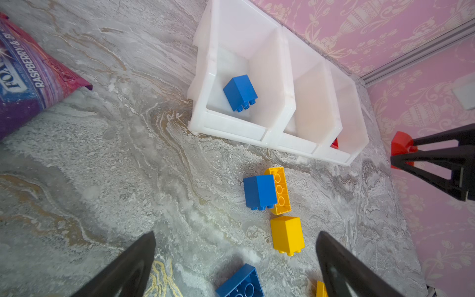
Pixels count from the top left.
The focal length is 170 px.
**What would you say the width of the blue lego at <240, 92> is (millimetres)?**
Around 43mm, I'd say.

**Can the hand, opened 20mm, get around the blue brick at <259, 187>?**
no

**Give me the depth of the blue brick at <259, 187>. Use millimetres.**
The camera is 224mm from the blue brick at <259, 187>.

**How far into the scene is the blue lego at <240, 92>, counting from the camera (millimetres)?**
I'd say 244mm.

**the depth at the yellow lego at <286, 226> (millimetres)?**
It's 231mm away.

